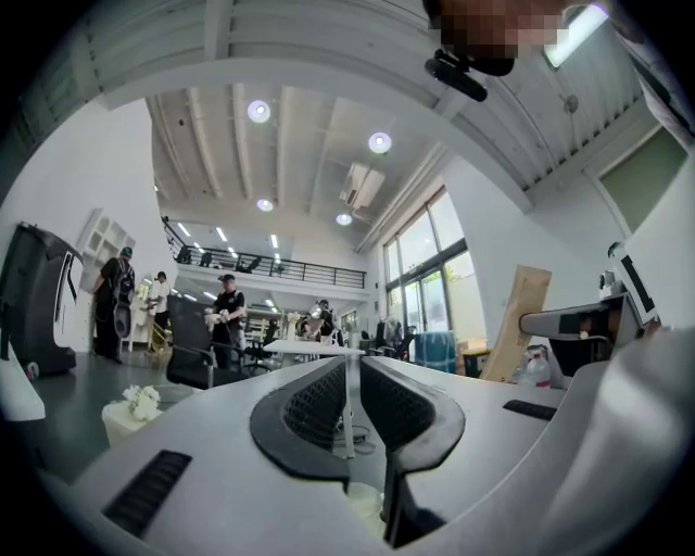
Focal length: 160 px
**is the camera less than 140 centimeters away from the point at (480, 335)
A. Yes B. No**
B

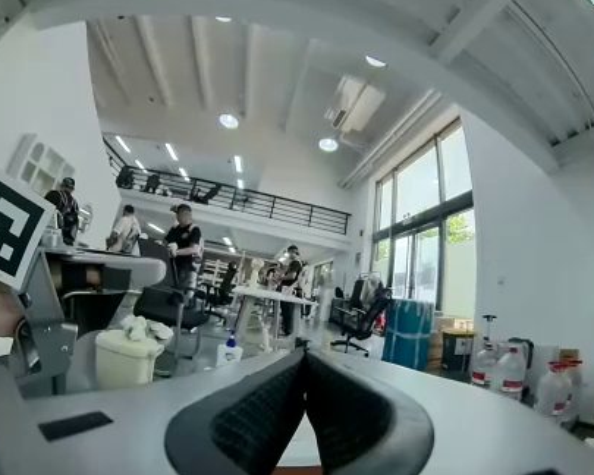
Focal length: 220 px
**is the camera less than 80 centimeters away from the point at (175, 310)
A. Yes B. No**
B

